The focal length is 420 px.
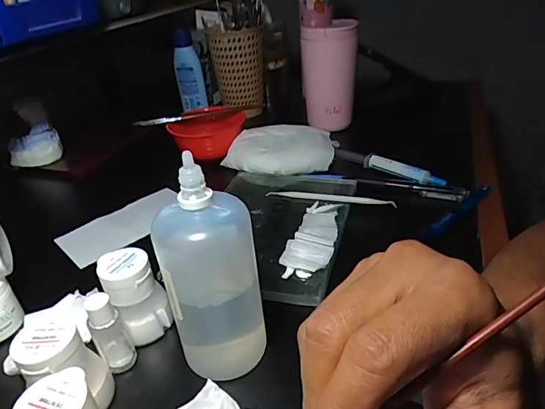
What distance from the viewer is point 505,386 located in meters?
0.156

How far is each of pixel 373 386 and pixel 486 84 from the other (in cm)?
85.8

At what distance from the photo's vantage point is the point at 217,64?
0.660 metres

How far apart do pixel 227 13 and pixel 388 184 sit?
39.0 cm

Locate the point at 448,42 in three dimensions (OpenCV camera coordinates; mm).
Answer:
(269, -248, 637)

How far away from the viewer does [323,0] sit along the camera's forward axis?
647 mm

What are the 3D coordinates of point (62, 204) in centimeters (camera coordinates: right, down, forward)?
(-33.0, 0.0, 65.2)

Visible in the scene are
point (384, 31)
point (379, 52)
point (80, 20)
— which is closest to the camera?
point (80, 20)

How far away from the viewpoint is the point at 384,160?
0.498 m

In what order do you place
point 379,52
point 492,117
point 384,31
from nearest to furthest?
point 384,31 → point 379,52 → point 492,117

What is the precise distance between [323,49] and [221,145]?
18.6 cm

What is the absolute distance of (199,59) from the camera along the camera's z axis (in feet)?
2.250

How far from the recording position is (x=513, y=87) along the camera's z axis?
875 millimetres

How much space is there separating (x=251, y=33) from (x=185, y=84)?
0.150 m

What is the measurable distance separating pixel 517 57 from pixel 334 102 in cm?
46.1

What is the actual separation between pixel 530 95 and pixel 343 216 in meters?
0.734

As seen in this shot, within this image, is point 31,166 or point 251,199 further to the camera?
point 31,166

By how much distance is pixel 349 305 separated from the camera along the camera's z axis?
161mm

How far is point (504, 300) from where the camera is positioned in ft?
0.749

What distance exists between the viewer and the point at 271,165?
19.79 inches

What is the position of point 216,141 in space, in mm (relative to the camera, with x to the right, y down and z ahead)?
(-75, -85, 554)

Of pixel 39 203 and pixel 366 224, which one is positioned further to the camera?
pixel 39 203

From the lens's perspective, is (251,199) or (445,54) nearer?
(251,199)
